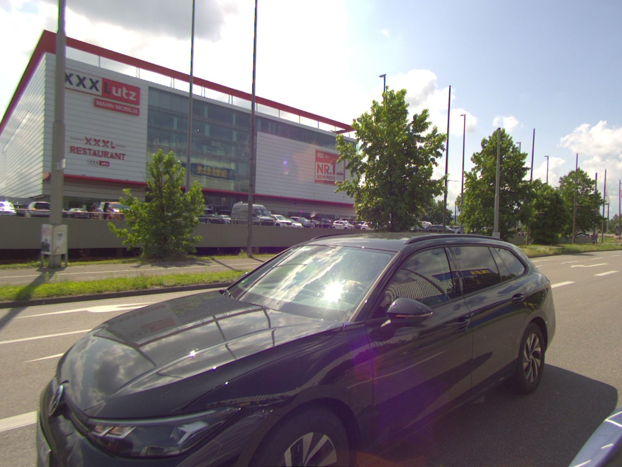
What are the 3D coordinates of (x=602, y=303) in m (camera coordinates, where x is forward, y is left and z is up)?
(8.17, -6.11, -1.41)

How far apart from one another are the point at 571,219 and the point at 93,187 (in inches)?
2712

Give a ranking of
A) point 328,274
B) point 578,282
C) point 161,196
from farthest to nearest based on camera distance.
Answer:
point 161,196, point 578,282, point 328,274

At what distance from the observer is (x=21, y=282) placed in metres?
9.18

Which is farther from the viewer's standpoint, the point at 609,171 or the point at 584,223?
the point at 609,171

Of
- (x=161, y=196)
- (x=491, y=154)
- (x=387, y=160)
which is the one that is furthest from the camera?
(x=491, y=154)

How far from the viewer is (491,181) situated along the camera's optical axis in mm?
34891

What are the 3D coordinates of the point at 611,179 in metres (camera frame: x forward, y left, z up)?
(61.53, -47.58, 8.13)

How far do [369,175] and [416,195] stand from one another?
10.3ft

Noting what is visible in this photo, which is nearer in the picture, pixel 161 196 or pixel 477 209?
pixel 161 196

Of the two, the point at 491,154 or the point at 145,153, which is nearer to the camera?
the point at 491,154

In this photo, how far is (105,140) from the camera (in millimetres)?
65459

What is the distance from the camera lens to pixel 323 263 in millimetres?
3039

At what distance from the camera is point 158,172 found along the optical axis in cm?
1529

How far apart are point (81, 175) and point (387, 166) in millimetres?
52885

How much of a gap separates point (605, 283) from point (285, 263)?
11.7 metres

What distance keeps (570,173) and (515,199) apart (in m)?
27.3

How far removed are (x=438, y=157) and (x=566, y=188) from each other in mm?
38706

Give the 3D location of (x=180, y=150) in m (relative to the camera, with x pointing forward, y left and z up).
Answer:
(75.15, 25.46, 15.53)

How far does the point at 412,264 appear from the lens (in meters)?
3.20

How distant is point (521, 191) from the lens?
115ft

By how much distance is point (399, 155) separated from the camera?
76.0ft

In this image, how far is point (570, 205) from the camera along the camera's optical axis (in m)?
52.1
